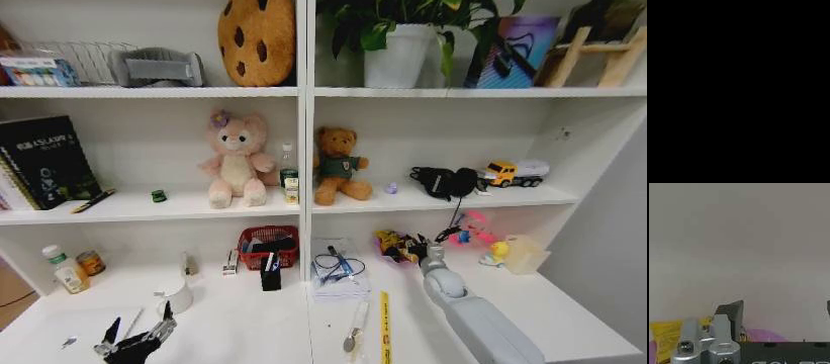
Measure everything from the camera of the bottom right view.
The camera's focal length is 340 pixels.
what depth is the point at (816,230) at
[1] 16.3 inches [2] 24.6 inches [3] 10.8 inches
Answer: 1
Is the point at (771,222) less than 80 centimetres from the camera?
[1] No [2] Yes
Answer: 2
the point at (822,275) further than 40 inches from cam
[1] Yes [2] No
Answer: 2
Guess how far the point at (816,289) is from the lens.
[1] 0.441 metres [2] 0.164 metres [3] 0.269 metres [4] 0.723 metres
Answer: 1
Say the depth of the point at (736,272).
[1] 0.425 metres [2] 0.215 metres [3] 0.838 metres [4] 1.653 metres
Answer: 1
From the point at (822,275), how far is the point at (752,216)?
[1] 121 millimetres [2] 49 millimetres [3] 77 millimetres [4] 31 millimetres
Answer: 1
